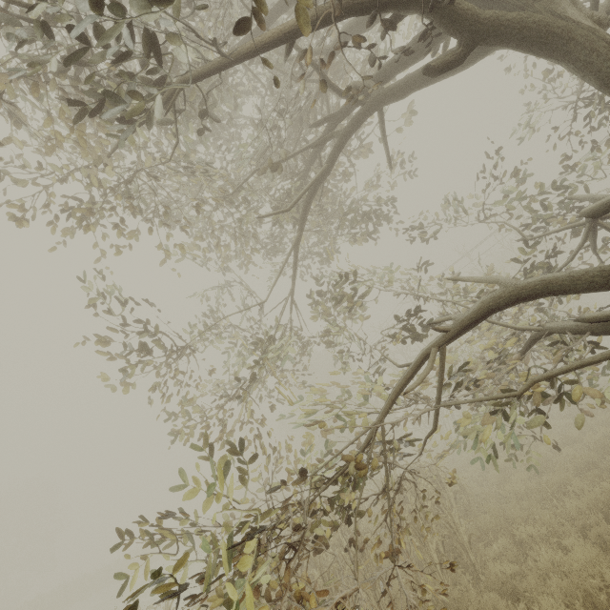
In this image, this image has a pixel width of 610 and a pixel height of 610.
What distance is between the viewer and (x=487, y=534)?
685cm

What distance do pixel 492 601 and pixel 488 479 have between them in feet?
21.8

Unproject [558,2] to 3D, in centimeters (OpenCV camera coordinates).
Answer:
(239, -286, 288)

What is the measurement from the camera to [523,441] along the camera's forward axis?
12727 millimetres

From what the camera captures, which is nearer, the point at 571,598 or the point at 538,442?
the point at 571,598

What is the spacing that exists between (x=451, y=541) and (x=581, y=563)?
9.25ft

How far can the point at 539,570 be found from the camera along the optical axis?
17.4ft

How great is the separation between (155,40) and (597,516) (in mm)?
10097

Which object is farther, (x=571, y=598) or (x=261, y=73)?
(x=261, y=73)

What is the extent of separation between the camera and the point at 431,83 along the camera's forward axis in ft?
12.4

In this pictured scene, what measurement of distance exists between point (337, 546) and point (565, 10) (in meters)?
9.72

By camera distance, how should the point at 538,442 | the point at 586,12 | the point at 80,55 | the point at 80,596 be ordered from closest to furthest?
the point at 80,55 → the point at 586,12 → the point at 538,442 → the point at 80,596

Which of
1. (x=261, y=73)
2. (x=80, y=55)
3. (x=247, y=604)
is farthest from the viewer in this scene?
(x=261, y=73)

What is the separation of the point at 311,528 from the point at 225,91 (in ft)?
27.5

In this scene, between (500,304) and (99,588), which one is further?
(99,588)

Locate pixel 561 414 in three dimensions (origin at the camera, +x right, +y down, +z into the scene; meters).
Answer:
(12.72, 5.41, 15.11)

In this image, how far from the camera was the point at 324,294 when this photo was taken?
6855mm

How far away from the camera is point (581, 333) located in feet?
11.6

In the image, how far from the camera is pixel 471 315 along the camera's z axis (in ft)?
10.4

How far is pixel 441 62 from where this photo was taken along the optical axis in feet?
8.90

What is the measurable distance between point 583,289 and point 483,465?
3515mm

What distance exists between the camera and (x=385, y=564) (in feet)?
25.0

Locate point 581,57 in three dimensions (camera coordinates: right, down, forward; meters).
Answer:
(2.37, -2.12, 2.61)
